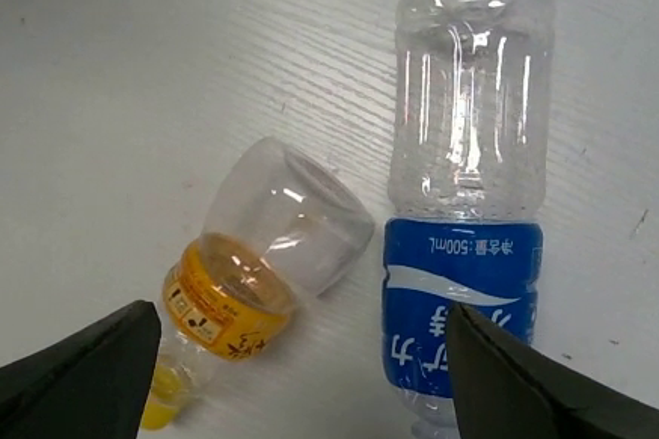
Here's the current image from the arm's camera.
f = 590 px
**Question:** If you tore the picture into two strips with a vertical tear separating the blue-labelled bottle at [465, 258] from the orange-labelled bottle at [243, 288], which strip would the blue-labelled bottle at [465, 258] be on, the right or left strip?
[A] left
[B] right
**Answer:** B

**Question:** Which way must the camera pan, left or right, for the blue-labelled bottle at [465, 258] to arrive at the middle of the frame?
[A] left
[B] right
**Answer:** B

